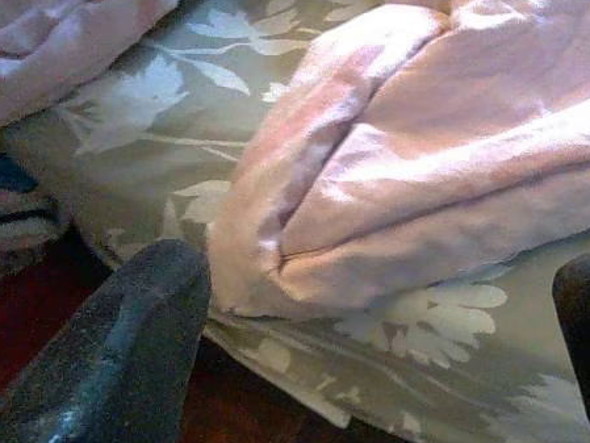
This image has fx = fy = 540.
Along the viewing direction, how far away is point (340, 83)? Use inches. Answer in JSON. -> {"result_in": 9.8}
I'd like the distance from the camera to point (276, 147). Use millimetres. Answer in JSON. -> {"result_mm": 249}
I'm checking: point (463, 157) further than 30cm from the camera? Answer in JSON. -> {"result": false}
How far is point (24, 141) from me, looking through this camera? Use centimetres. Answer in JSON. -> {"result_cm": 37.7}
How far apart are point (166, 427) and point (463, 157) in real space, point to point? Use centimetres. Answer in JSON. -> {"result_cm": 18.1}
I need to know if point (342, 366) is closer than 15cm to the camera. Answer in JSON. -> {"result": false}
